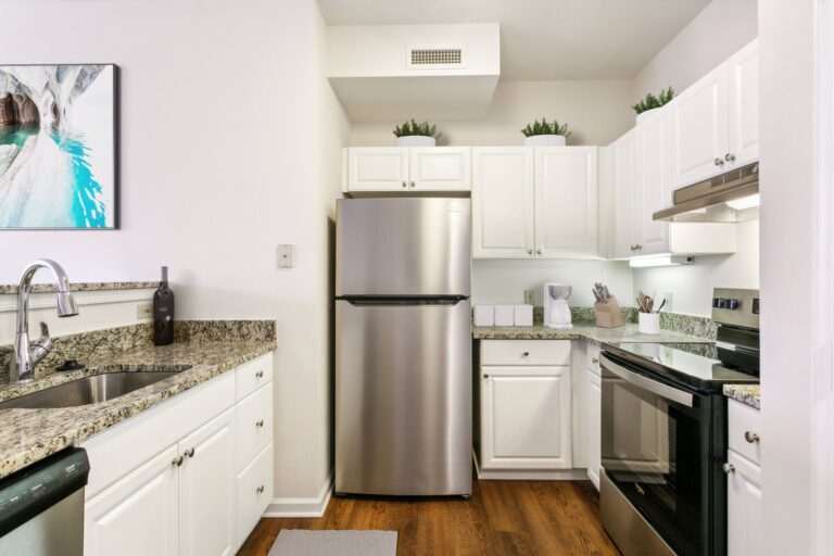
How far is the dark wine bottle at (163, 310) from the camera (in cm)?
197.9
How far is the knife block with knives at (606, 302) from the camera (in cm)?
271.7
